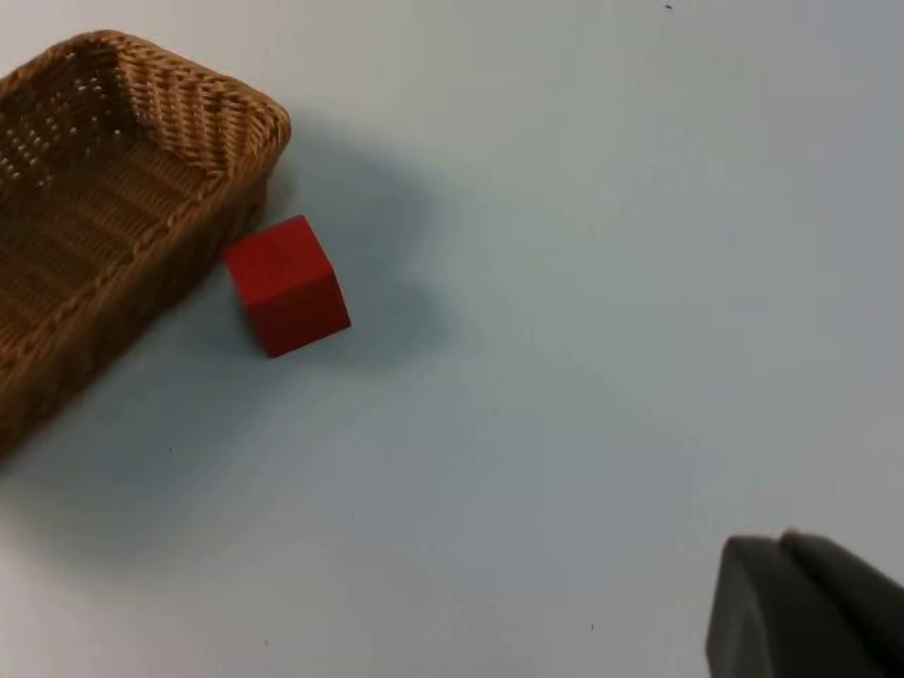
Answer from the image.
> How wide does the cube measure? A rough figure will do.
about 48 millimeters
